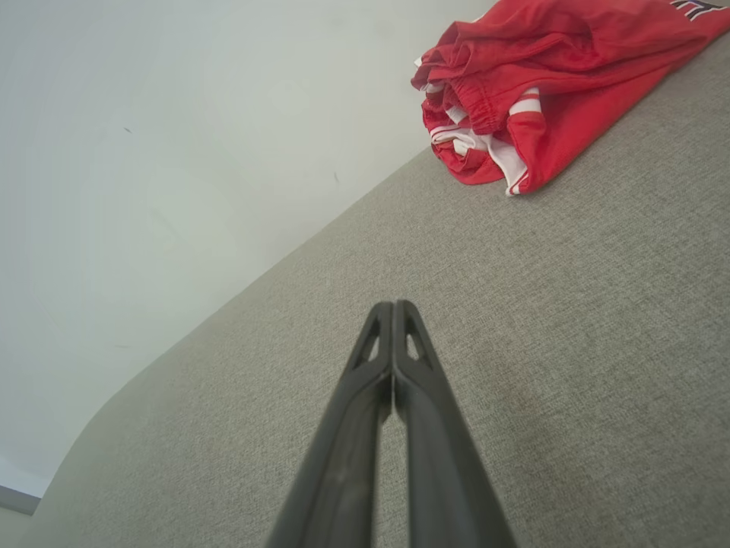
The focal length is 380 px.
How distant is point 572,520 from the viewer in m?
0.114

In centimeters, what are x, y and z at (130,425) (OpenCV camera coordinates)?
(-24.0, 15.6, 40.6)

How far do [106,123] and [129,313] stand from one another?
0.329m

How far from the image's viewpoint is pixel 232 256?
2.081 ft

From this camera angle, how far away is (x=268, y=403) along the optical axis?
257mm

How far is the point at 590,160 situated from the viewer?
20.0 cm

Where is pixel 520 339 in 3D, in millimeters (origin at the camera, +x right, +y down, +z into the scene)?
(71, 30, 164)

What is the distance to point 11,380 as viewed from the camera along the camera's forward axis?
787mm

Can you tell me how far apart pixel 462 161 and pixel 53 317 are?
76.3cm

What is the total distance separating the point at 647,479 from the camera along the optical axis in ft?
0.350

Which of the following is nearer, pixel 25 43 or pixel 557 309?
pixel 557 309

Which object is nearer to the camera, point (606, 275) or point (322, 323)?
point (606, 275)

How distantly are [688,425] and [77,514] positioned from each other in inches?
18.94

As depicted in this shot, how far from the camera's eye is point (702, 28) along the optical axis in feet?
0.644

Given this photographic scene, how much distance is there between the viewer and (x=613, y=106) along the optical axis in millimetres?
201

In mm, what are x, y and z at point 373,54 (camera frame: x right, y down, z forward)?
(12, -280, 472)

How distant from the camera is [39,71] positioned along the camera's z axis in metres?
0.486

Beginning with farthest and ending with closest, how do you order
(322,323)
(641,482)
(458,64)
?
(322,323)
(458,64)
(641,482)

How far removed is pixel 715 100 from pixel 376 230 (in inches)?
9.23

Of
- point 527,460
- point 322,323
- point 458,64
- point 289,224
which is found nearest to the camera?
point 527,460

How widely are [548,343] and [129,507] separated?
33.1 centimetres

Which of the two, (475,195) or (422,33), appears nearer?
(475,195)

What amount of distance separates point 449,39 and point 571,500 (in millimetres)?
240
